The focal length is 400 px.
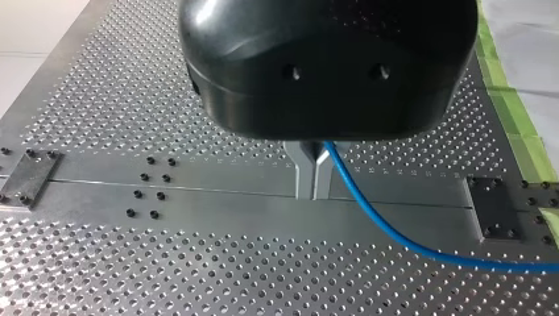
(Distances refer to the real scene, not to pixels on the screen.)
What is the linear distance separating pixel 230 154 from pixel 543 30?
733mm

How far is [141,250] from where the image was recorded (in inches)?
19.02

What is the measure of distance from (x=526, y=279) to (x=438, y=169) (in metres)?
0.181

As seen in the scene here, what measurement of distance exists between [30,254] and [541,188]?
666mm

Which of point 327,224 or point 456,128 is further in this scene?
point 456,128

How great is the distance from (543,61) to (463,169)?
1.224 feet

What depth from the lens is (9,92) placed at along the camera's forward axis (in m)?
1.617

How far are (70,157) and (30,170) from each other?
0.052m

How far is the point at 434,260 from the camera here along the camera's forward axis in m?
0.485

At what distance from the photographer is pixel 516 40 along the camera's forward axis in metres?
0.811

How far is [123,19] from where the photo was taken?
0.819 metres

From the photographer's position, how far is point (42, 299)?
443 millimetres

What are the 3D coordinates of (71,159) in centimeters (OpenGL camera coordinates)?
(-30.3, 1.5, -57.4)

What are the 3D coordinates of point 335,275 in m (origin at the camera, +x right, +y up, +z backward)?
(0.060, -0.123, -0.468)

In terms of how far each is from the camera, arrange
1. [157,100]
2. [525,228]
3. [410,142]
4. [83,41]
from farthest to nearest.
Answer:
1. [83,41]
2. [157,100]
3. [410,142]
4. [525,228]

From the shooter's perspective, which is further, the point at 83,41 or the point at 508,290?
the point at 83,41

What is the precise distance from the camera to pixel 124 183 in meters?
0.548

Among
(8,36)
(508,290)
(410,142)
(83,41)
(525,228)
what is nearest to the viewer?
(508,290)

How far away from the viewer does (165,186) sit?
21.54 inches

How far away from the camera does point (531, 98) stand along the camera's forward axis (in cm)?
68.7

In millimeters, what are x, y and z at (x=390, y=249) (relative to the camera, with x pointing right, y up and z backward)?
(131, -97, -493)

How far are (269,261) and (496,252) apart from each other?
0.278m

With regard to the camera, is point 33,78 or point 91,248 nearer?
point 91,248
